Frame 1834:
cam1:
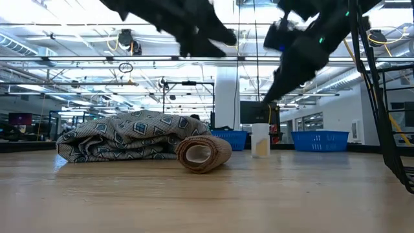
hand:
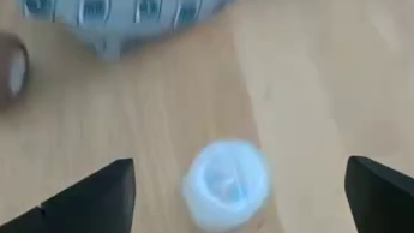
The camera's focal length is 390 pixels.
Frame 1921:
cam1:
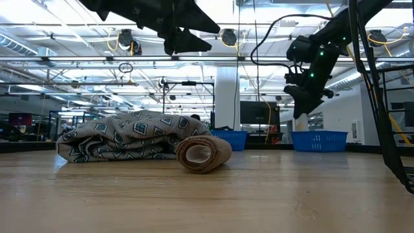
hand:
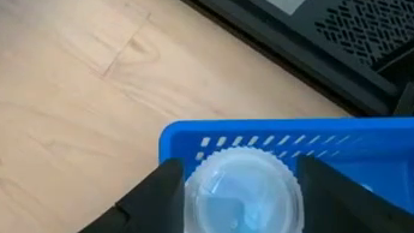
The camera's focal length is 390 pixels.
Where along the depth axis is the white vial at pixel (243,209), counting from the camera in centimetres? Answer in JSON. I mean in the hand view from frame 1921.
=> {"estimate_cm": 10.0}
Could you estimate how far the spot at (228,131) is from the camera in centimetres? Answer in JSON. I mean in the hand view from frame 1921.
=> {"estimate_cm": 16.0}
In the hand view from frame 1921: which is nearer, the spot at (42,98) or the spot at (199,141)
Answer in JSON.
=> {"estimate": "spot at (199,141)"}
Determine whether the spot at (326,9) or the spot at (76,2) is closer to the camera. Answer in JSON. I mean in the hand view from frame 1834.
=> {"estimate": "spot at (76,2)"}
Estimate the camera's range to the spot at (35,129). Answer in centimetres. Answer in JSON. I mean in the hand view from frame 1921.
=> {"estimate_cm": 21.0}
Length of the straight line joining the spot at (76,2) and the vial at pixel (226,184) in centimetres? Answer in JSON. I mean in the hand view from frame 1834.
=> {"estimate_cm": 12.2}
